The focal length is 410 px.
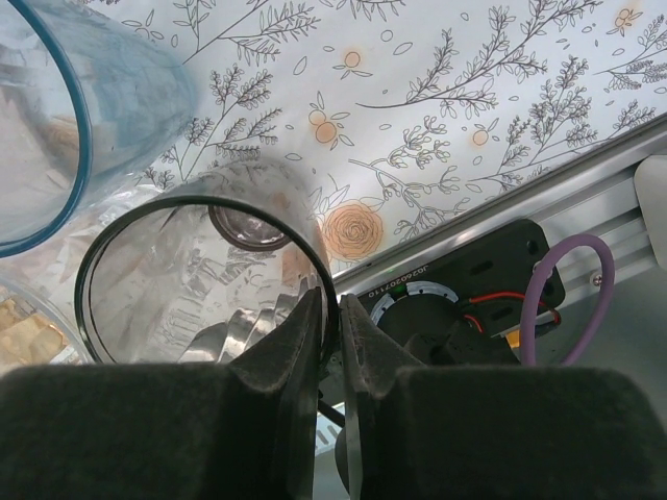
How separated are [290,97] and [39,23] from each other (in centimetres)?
14.9

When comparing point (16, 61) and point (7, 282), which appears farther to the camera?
point (7, 282)

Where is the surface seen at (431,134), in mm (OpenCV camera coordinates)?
(58, -68, 246)

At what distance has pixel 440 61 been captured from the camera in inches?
9.09

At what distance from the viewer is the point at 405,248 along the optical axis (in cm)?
27.4

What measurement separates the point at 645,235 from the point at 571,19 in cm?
15.1

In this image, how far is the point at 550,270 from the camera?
0.268 metres

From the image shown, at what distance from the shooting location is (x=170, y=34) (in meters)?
0.222

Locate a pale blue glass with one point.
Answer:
(63, 116)

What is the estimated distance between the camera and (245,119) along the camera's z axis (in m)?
0.240

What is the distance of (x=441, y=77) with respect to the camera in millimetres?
234

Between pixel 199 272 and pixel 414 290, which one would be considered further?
pixel 414 290

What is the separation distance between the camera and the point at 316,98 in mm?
236

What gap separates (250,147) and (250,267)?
8.0 cm

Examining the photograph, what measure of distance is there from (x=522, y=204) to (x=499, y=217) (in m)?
0.016

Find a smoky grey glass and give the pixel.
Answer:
(199, 261)

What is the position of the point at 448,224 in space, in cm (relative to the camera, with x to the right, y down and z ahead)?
(7.4, -1.6, 26.9)

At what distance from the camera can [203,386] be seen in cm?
3.9

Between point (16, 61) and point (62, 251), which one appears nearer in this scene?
point (16, 61)
